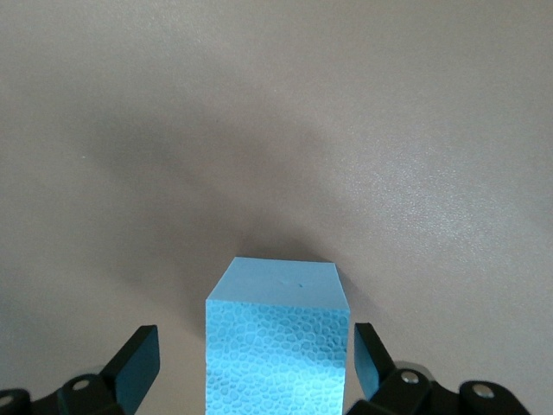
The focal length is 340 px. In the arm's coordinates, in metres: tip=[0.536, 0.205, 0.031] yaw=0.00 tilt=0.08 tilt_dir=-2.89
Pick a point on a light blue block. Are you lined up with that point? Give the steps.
Light blue block: at (277, 315)
Where the gripper would land: (256, 330)
Error right in the image ≈ 0.012 m
Error up in the image ≈ 0.018 m
Image right, in the arm's axes = (cos(yaw), sin(yaw)) = (cos(0.00), sin(0.00)) = (1.000, 0.000)
Image up, in the arm's axes = (-sin(yaw), cos(yaw)) = (0.000, 1.000)
Move = error right × image right + error up × image up = 0.012 × (1.000, 0.000) + 0.018 × (0.000, 1.000) = (0.012, 0.018) m
Target = tip + move = (0.536, 0.205) + (0.012, 0.018) = (0.548, 0.223) m
Length of the move = √(0.012² + 0.018²) = 0.022 m
Lined up (within 0.02 m)? 0.022 ≥ 0.02, so no
